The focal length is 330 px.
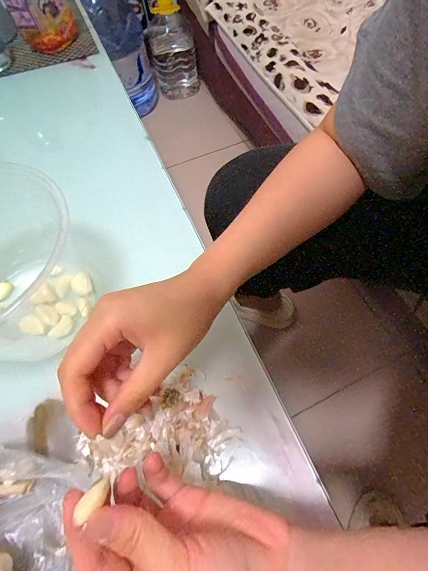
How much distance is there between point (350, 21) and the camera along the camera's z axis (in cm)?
73.9

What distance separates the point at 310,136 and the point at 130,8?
1.11m

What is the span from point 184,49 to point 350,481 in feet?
4.37

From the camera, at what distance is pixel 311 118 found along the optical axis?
60.4 cm

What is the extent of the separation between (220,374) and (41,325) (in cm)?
18.5

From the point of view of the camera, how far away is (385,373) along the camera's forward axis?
0.74 m

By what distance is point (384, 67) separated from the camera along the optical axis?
0.738 ft

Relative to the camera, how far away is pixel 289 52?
65.9 centimetres

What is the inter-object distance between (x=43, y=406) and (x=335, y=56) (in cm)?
84.2

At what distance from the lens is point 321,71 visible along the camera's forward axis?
632mm

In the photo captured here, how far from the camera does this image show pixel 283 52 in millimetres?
662

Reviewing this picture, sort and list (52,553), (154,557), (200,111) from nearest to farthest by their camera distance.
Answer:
(154,557), (52,553), (200,111)

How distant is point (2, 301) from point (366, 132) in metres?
0.41

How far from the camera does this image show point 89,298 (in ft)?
1.19

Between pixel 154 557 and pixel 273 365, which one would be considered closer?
pixel 154 557

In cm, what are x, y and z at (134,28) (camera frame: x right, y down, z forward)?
(-28.5, -93.0, 105.4)

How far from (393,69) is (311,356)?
0.65 meters

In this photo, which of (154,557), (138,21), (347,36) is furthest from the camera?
(138,21)

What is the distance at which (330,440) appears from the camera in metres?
0.72

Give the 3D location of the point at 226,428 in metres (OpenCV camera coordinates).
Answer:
(0.012, 0.119, 0.307)

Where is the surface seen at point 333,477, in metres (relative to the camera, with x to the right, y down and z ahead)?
(0.234, 0.358, 0.692)

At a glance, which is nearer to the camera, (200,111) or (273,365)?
(273,365)

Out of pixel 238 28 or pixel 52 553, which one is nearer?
pixel 52 553
